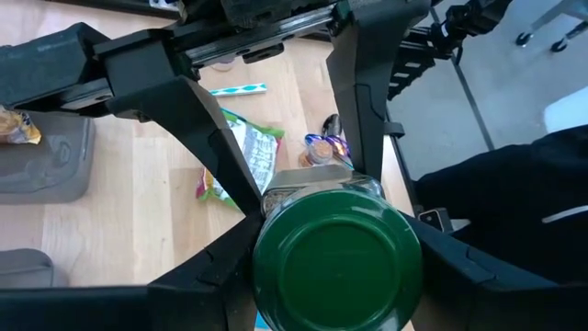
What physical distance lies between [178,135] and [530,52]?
387.8cm

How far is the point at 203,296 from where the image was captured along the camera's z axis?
5.2 cm

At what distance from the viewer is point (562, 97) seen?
2836 millimetres

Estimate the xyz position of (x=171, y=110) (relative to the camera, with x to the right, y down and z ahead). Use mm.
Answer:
(-45, -21, 107)

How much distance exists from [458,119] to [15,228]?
2353 mm

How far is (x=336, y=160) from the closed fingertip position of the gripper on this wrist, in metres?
0.435

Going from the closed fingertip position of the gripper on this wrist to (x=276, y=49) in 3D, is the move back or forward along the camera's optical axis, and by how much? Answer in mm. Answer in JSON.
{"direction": "forward", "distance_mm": 27}

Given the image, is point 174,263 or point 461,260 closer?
point 461,260

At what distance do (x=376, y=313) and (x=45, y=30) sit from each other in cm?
58.2

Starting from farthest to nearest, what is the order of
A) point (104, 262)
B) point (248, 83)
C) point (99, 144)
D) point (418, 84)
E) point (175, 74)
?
point (418, 84)
point (248, 83)
point (99, 144)
point (104, 262)
point (175, 74)

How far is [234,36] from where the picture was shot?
120 millimetres

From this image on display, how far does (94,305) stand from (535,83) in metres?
3.618

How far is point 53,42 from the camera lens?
0.305 feet

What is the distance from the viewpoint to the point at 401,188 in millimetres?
570

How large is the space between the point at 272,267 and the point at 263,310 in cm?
1.2

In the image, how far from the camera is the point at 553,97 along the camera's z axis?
9.059ft

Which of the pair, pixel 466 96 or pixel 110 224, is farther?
pixel 466 96

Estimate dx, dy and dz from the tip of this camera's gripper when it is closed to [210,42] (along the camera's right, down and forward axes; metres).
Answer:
(-0.045, -0.070, 0.010)

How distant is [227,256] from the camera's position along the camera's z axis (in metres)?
0.071

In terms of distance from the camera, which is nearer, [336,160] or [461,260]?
[461,260]

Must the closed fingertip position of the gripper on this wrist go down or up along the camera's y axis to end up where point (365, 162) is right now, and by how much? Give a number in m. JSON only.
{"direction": "up", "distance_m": 0.022}

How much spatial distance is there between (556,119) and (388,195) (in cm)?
289.3

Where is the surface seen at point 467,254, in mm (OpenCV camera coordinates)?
(40, 20, 70)

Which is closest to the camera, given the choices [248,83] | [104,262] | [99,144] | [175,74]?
[175,74]

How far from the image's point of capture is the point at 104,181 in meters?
0.388

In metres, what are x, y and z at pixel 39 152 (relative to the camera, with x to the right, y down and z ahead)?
(-0.325, -0.021, 0.371)

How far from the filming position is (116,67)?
0.332 feet
